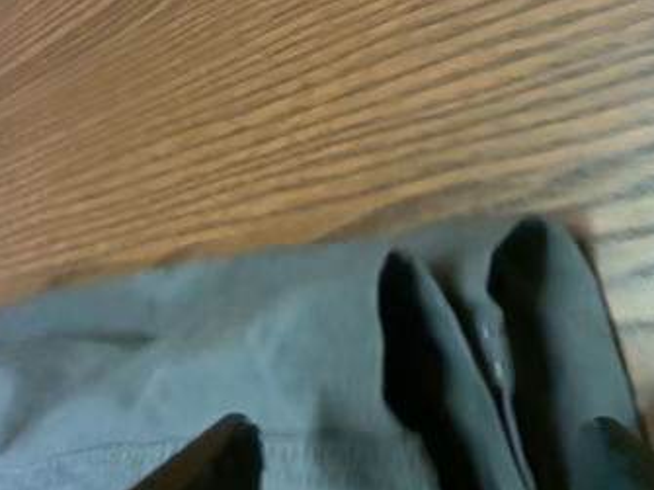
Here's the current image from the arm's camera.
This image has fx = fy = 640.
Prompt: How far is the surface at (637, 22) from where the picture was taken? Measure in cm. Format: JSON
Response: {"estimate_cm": 11.5}

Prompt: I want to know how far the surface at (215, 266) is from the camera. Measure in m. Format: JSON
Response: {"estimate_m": 0.196}

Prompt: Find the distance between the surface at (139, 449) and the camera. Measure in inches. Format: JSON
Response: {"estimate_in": 7.7}

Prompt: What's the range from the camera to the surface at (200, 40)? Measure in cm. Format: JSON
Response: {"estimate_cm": 20.7}

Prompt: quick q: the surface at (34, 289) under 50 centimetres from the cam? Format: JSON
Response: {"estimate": true}

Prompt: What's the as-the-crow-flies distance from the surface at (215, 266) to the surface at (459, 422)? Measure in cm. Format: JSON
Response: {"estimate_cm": 9.2}

